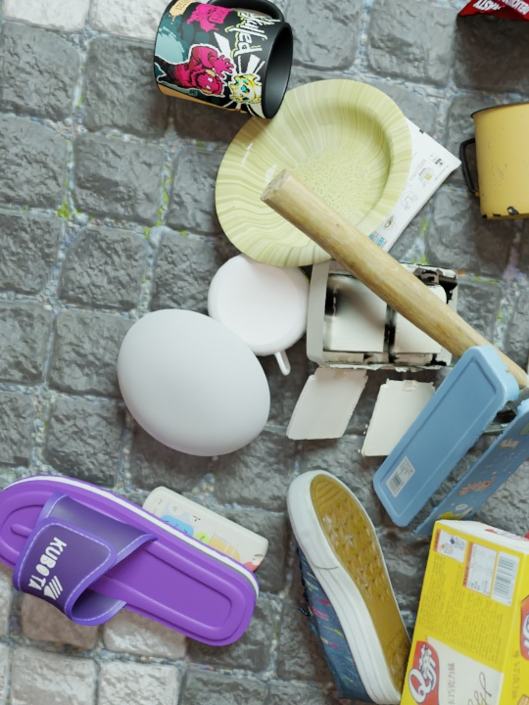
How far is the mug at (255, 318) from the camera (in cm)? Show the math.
Opposite edges: (281, 267), (282, 374)
Physical span ~ 9.6 cm
Span in the image = sqrt((282 - 281)**2 + (374 - 267)**2) = 107 px
Focal length ~ 900 px
Distance = focal length * physical span / span in the image = 900 * 9.6 / 107 = 80.7 cm
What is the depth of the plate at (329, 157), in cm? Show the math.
Opposite edges: (217, 171), (409, 171)
Physical span ~ 17.0 cm
Span in the image = 409 - 217 = 192 px
Distance = focal length * physical span / span in the image = 900 * 17.0 / 192 = 79.7 cm
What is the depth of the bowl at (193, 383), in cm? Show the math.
Opposite edges: (118, 383), (268, 383)
Physical span ~ 13.3 cm
Span in the image = 268 - 118 = 150 px
Distance = focal length * physical span / span in the image = 900 * 13.3 / 150 = 79.8 cm
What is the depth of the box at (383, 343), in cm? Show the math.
Opposite edges: (404, 264), (375, 457)
Physical span ~ 17.5 cm
Span in the image = sqrt((404 - 375)**2 + (457 - 264)**2) = 195 px
Distance = focal length * physical span / span in the image = 900 * 17.5 / 195 = 80.8 cm
